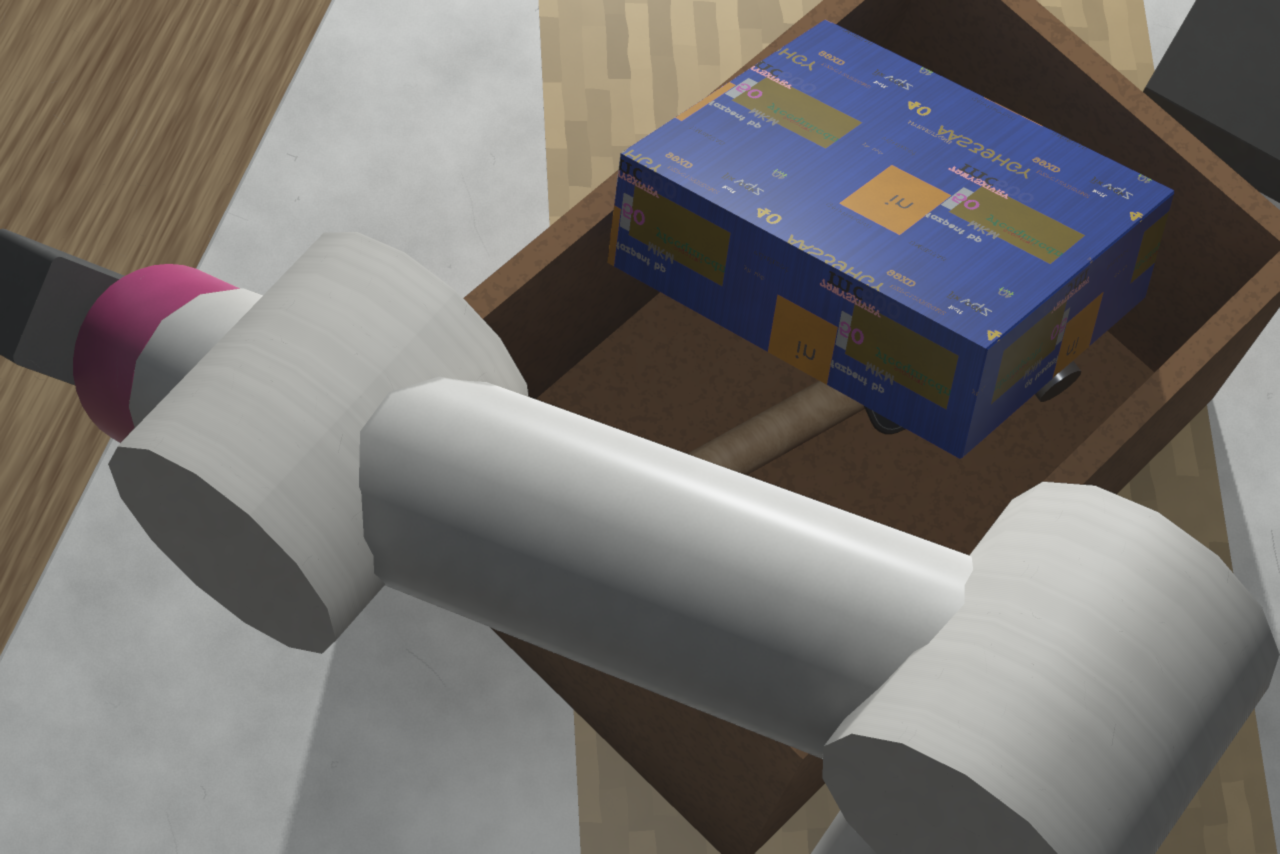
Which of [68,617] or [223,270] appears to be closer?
[68,617]

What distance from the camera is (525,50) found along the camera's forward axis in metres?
1.557

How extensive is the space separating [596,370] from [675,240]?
202mm

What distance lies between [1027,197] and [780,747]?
27.7cm

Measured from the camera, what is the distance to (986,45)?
1.439 m

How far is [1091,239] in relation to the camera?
126.7 cm

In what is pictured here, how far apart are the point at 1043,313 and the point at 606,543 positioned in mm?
460

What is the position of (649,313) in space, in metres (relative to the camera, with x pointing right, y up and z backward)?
(0.005, 0.060, -1.493)

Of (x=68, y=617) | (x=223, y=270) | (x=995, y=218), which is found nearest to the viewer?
(x=995, y=218)

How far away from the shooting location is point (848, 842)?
35.62 inches

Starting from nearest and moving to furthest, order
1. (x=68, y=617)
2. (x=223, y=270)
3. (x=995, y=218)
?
(x=995, y=218) → (x=68, y=617) → (x=223, y=270)

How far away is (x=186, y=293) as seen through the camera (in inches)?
37.29

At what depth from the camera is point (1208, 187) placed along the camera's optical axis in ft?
4.530

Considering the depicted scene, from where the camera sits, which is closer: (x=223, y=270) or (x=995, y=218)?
(x=995, y=218)

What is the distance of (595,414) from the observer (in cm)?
146.3

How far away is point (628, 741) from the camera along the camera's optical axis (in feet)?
4.486

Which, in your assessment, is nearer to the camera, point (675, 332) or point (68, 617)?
point (68, 617)

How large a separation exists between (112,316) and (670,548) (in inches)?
9.77

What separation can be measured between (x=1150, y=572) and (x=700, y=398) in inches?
27.79

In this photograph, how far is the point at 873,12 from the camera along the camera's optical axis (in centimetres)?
142.3

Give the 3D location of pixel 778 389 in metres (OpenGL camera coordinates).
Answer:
(0.073, 0.020, -1.484)

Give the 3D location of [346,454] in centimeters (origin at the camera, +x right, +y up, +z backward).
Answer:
(-8.9, -0.8, -85.1)

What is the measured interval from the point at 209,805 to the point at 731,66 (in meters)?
0.511
